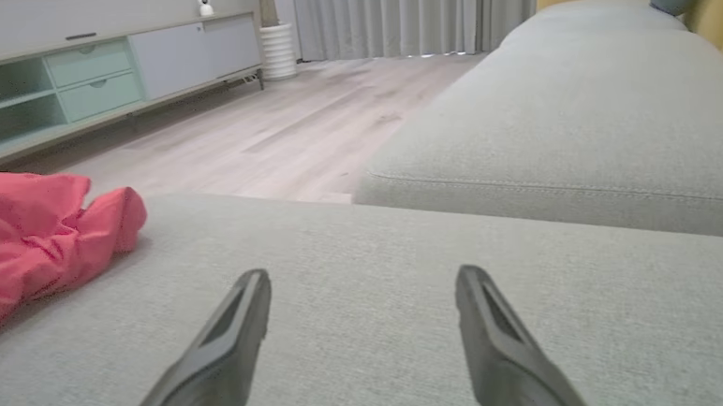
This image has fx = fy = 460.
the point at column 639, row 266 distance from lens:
28.3 cm.
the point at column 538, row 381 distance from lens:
7.2 cm.
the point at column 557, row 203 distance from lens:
50.7 cm.
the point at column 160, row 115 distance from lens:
287.0 cm.
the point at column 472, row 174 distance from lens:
55.9 cm.
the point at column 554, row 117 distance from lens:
62.2 cm.
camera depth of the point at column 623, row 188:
48.7 cm.
